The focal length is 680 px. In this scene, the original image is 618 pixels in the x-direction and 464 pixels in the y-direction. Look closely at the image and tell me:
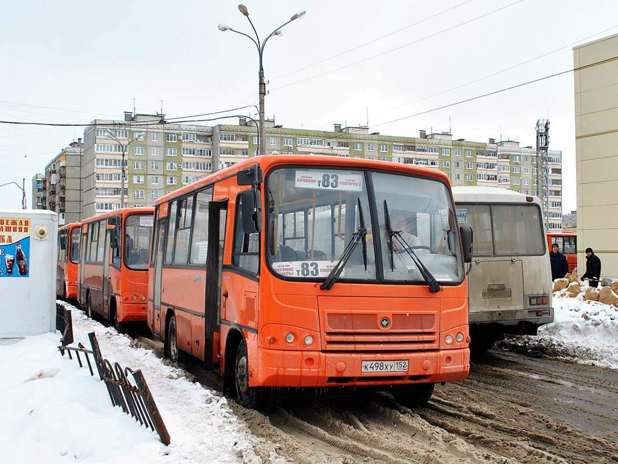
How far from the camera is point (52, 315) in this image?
1092cm

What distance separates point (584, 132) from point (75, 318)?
81.0ft

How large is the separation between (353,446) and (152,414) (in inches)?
70.2

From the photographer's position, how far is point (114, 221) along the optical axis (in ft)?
53.9

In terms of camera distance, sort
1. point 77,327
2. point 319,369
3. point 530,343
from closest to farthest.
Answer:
1. point 319,369
2. point 530,343
3. point 77,327

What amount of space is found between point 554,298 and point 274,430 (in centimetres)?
1043

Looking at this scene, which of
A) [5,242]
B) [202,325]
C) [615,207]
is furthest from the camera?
[615,207]

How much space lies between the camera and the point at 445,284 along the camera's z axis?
23.8 feet

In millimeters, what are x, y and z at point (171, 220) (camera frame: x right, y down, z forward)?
(-2296, -189, 11439)

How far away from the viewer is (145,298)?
51.1 ft

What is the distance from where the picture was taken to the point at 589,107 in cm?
3229

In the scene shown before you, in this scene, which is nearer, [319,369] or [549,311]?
[319,369]

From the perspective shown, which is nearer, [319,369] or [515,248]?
[319,369]

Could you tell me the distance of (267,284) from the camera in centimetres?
675

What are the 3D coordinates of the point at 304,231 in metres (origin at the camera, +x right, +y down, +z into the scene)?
(-0.05, 0.00, 6.90)

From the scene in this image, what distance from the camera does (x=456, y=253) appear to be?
25.0ft

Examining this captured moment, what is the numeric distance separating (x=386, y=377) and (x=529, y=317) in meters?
5.70

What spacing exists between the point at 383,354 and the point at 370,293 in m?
0.62

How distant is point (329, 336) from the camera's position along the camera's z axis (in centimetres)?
670

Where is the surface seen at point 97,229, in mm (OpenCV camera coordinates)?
(-5964, -57, 19271)

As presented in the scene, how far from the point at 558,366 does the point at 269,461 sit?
6.83m

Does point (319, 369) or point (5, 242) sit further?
point (5, 242)

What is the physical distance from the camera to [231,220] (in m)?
8.15
